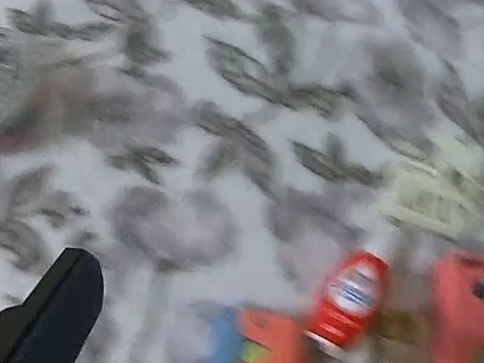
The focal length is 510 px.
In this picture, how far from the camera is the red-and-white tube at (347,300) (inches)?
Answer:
9 inches
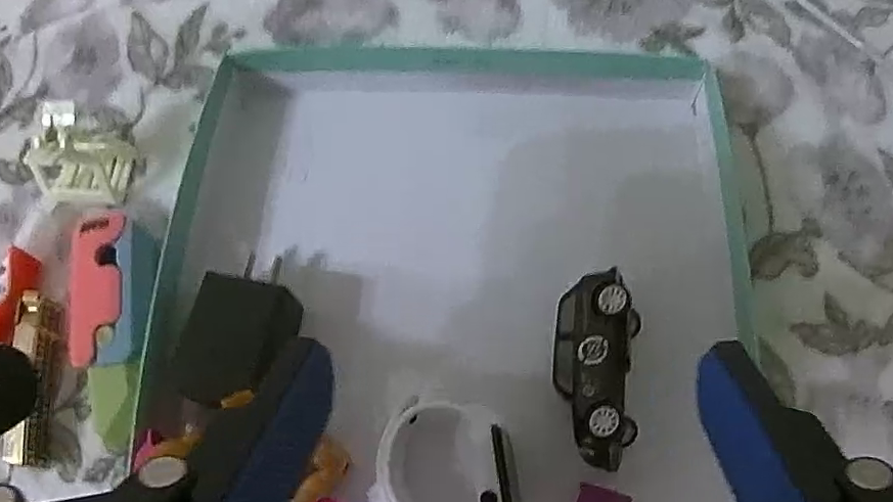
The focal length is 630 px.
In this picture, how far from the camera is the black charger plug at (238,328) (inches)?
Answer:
9 inches
